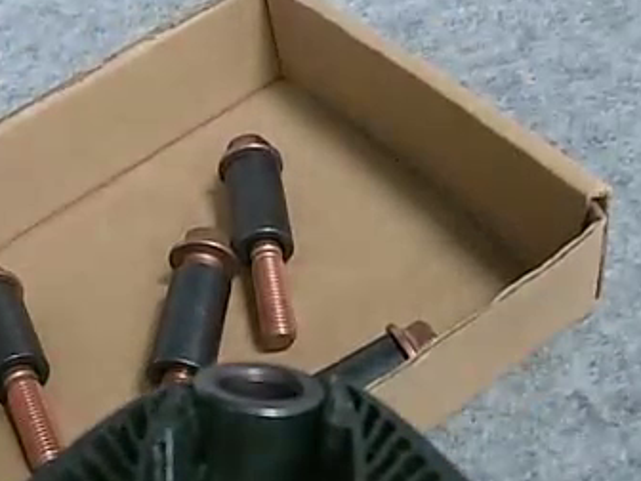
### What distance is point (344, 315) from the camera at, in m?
0.240 m

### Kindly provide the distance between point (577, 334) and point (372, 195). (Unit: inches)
3.1 in

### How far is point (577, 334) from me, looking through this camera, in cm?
22.2 cm

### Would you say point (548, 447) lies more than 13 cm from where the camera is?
yes

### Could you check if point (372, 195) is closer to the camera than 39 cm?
yes

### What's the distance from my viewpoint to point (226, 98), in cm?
31.0 cm

